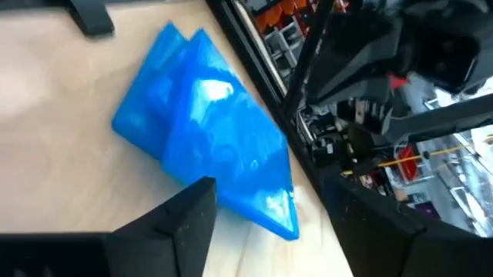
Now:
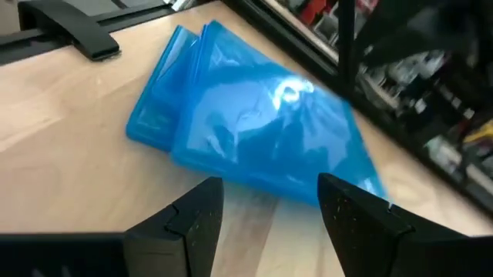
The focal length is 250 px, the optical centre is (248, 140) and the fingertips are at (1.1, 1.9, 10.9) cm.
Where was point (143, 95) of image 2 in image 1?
[132, 89]
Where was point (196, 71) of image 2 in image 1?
[185, 81]
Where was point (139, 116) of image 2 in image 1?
[124, 110]
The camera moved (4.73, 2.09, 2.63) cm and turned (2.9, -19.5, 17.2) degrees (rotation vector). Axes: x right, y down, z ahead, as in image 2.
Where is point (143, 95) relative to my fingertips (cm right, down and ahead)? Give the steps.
Same point in image 1: (132, 89)
Lens distortion: small
With the camera's turn undone = (132, 89) rotated by (-2.9, 19.5, -17.2) degrees = (217, 127)
Disparity in x = 217 - 143 = 74 px
Pixels from centre = 217 - 248 = -31 px
Depth = (focal length · move right - pixels from centre · move ahead) / disparity = (250 · 4.73 - (-31) · 2.63) / 74 = (1182.5 - (-81.53)) / 74 = 1264.03 / 74 = 17.1 cm
Right of the camera = (x - centre x) · depth / focal length = (143 - 248) · 17.1 / 250 = -7.2 cm
Down from the camera = (y - centre y) · depth / focal length = (95 - 140) · 17.1 / 250 = -3.1 cm
From the fingertips = (right, down, depth) - fingertips = (-7.2, -3.1, 17.1) - (1.1, 1.9, 10.9) = (-8.3, -5.0, 6.2) cm
Is that point where the fingertips would close? no
